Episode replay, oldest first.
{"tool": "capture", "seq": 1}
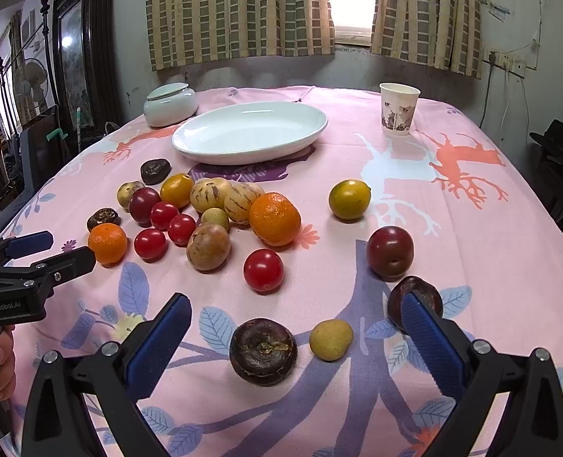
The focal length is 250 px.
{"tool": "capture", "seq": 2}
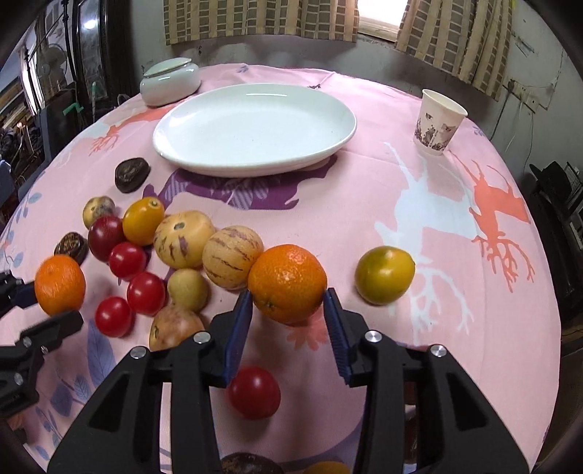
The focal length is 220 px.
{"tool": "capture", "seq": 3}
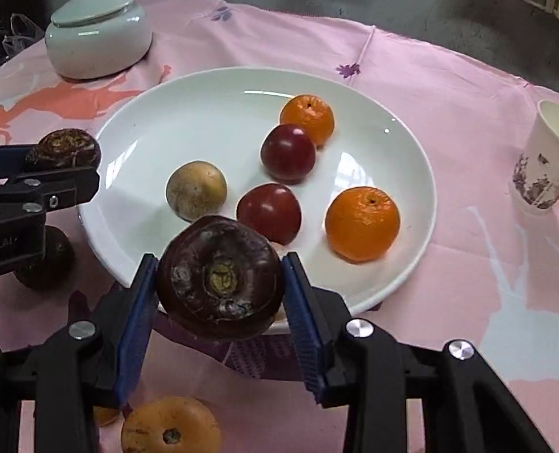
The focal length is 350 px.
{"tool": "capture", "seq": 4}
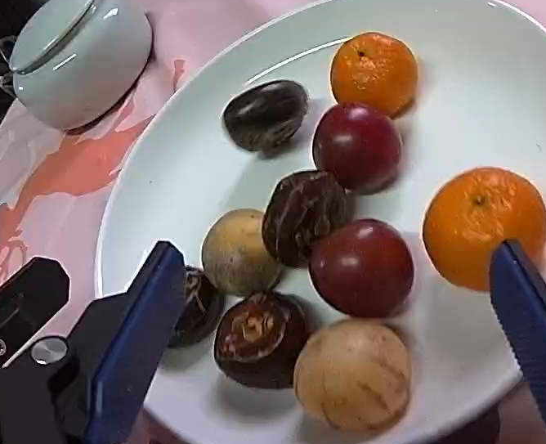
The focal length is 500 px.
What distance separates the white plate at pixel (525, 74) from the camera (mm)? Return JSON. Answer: {"answer_mm": 202}
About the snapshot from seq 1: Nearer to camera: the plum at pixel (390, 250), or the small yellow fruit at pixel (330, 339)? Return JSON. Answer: {"answer": "small yellow fruit"}
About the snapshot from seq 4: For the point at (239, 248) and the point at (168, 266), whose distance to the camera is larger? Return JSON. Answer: {"answer": "point at (239, 248)"}
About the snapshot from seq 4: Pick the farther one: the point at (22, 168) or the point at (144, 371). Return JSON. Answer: {"answer": "point at (22, 168)"}
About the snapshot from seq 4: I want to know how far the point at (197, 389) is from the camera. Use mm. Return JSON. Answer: {"answer_mm": 217}
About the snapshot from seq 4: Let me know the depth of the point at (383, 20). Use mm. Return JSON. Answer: {"answer_mm": 263}
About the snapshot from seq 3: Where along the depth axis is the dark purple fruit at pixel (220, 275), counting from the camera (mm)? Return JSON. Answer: {"answer_mm": 106}
